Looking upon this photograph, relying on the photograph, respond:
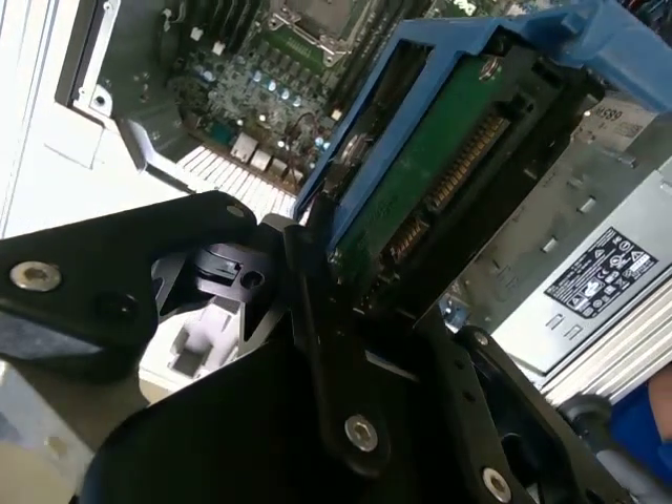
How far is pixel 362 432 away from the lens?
67mm

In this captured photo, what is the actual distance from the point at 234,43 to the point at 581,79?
352 mm

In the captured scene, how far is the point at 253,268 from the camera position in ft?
0.361

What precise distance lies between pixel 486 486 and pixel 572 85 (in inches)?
3.08

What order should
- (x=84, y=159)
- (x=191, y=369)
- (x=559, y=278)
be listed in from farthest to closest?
1. (x=191, y=369)
2. (x=559, y=278)
3. (x=84, y=159)

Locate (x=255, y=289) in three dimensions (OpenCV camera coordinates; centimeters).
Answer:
(-2.1, 1.1, 11.2)

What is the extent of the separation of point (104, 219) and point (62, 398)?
3.8cm

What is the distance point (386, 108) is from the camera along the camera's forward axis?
0.506 feet

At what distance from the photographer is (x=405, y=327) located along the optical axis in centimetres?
11.1

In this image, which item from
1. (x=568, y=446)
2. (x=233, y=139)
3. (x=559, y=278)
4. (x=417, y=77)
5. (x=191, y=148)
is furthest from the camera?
(x=233, y=139)

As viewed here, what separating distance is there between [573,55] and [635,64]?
0.011 metres

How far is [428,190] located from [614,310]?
0.959ft

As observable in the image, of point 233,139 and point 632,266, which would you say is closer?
point 632,266

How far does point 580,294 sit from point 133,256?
0.320 metres

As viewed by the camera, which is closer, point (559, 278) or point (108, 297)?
point (108, 297)

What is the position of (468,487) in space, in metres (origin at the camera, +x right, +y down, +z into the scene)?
(0.022, 0.039, 0.068)

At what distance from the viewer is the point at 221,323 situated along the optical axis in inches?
20.97

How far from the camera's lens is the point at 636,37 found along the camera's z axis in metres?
0.074

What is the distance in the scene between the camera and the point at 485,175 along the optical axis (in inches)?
3.65

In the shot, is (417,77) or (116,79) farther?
(116,79)

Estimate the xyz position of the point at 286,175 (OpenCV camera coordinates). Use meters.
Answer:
(-0.047, -0.073, 0.410)

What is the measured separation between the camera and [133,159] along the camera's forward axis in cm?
27.8

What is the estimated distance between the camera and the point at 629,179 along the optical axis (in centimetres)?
27.7
